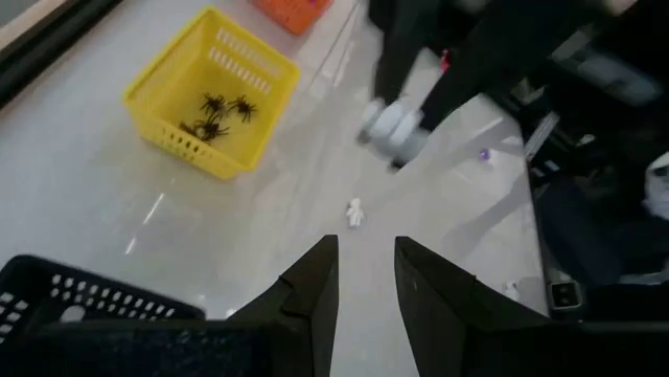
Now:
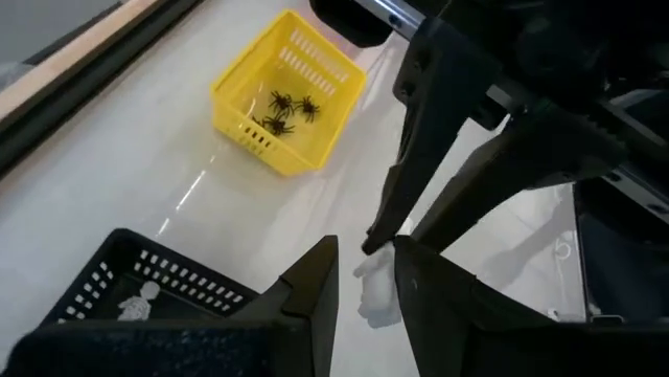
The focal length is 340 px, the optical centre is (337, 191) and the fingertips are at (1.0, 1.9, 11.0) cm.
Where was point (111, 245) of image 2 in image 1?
[9, 275]
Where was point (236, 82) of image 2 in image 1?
[159, 87]
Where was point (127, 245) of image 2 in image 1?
[32, 273]
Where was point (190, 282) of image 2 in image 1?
[116, 301]
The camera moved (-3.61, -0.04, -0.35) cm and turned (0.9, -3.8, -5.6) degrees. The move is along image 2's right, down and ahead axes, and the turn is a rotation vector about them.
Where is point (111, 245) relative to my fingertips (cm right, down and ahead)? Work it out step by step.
In image 1: (9, 275)
Lens distortion: small
Without the rotation = (9, 275) rotated by (-0.9, 3.8, 5.6) degrees = (43, 246)
Parallax in x = 43 - 111 = -68 px
Pixels from centre = 43 - 337 = -294 px
Depth = (focal length * move right - pixels from centre * move ahead) / parallax = (340 * (-3.61) - (-294) * (-0.35)) / (-68) = (-1227.4 - 102.9) / (-68) = -1330.3 / (-68) = 19.6 cm
Right of the camera ≈ -13.2 cm
Down from the camera ≈ 3.1 cm
Offset = (right, down, depth) - fingertips = (-13.2, 3.1, 19.6) - (1.0, 1.9, 11.0) = (-14.2, 1.2, 8.6) cm
Between the fingers? no
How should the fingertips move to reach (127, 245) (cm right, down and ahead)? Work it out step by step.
In image 1: (32, 273)
Lens distortion: small
Without the rotation = (32, 273) rotated by (-0.9, 3.8, 5.6) degrees = (63, 246)
Parallax in x = 63 - 127 = -64 px
Pixels from centre = 63 - 337 = -274 px
Depth = (focal length * move right - pixels from centre * move ahead) / parallax = (340 * (-3.61) - (-274) * (-0.35)) / (-64) = (-1227.4 - 95.9) / (-64) = -1323.3 / (-64) = 20.7 cm
Right of the camera ≈ -12.9 cm
Down from the camera ≈ 3.3 cm
Offset = (right, down, depth) - fingertips = (-12.9, 3.3, 20.7) - (1.0, 1.9, 11.0) = (-13.9, 1.4, 9.7) cm
Between the fingers? no
